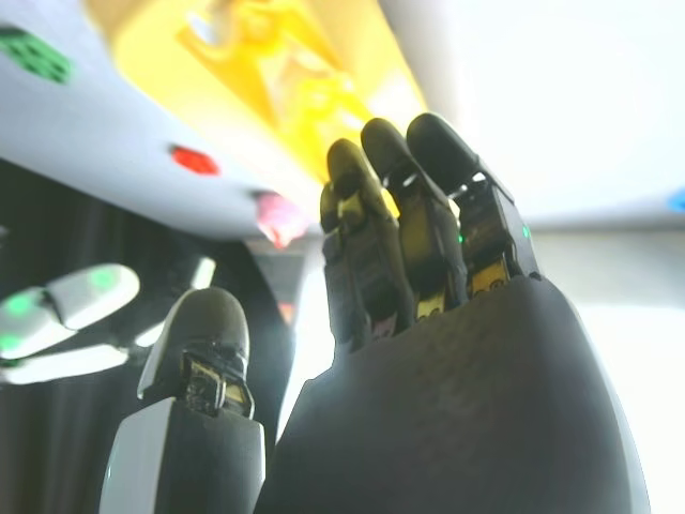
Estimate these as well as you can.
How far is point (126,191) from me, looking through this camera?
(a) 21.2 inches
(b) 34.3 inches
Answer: a
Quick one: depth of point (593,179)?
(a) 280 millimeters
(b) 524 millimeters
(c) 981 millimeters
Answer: a
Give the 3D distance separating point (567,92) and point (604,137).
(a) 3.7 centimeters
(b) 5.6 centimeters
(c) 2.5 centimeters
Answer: b
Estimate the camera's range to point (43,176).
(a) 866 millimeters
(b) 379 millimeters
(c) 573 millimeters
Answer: c
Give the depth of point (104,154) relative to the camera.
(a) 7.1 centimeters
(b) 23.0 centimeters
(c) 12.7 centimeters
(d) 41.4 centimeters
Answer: d
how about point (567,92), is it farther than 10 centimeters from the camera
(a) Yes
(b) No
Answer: a
